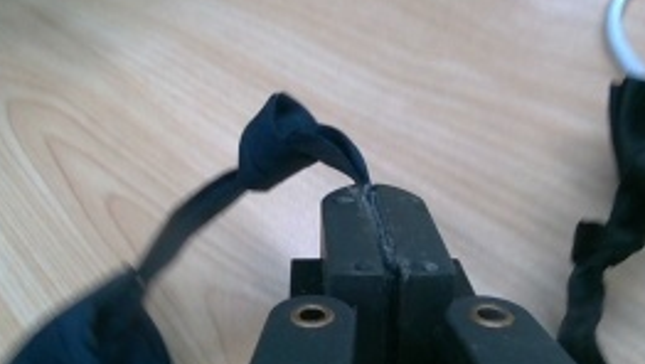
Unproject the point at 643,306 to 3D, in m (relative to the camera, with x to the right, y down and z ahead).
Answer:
(0.086, 0.033, 0.140)

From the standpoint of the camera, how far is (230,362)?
14.5 centimetres

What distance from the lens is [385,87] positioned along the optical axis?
21.0cm

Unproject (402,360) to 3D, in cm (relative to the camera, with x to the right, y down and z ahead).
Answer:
(1.2, 2.7, 8.0)

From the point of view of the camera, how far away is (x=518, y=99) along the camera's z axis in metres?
0.195

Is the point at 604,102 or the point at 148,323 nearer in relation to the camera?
the point at 148,323

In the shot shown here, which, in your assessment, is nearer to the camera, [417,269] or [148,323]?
[417,269]

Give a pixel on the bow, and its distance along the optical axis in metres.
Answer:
[82,357], 0.124 metres

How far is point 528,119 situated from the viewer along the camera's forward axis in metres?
0.188

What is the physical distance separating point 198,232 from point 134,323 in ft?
0.123

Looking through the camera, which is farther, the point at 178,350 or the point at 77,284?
the point at 77,284

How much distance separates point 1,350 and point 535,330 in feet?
0.511

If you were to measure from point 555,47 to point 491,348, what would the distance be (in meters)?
0.178

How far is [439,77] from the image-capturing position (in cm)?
20.9

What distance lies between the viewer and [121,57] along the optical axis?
249 mm

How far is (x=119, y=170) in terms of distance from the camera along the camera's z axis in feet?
0.657

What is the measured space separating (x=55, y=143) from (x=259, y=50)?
0.093 m

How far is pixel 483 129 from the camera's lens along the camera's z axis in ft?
0.617
